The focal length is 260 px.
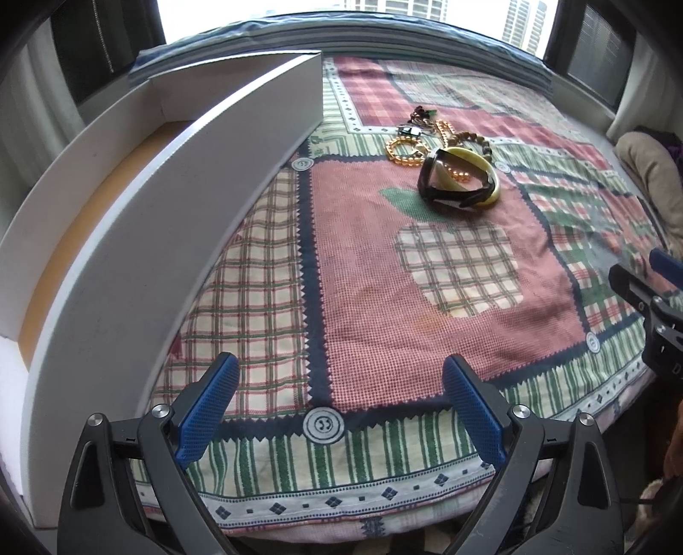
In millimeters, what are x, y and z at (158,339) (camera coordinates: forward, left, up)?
(147, 125, -39)

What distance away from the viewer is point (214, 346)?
16.0 centimetres

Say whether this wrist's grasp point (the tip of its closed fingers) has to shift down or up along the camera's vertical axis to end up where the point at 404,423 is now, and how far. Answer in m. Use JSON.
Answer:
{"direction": "down", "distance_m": 0.048}

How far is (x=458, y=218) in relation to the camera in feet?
0.718

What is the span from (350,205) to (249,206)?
0.294 ft

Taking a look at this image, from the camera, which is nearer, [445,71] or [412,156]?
[412,156]

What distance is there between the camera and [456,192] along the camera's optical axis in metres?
0.207

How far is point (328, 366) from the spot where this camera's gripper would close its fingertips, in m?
0.028

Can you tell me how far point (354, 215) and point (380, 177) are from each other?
0.195ft

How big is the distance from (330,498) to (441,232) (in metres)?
0.214

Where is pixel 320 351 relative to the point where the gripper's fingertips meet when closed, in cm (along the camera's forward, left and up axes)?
(3.0, 1.2, -0.8)

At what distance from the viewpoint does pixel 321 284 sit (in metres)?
0.187

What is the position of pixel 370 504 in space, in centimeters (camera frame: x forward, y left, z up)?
(11.5, -1.9, -13.2)

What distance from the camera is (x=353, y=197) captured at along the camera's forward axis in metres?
0.228

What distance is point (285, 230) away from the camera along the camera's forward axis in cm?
20.9

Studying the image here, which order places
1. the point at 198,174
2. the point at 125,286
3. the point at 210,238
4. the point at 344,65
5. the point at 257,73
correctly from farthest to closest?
the point at 344,65, the point at 257,73, the point at 210,238, the point at 198,174, the point at 125,286

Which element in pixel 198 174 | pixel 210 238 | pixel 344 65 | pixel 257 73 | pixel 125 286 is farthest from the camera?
pixel 344 65

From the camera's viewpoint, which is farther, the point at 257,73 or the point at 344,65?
the point at 344,65

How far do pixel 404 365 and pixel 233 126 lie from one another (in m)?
0.198

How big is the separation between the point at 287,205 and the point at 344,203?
50 millimetres

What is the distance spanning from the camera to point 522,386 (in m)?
0.145

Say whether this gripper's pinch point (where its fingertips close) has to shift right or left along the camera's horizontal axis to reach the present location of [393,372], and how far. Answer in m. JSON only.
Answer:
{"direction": "right", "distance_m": 0.032}

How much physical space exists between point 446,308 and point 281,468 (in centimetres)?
15.0

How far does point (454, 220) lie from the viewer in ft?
0.713

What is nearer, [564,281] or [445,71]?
[564,281]

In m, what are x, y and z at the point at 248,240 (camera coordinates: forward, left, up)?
(0.198, 0.072, 0.034)

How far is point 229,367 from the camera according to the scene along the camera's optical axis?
10.1cm
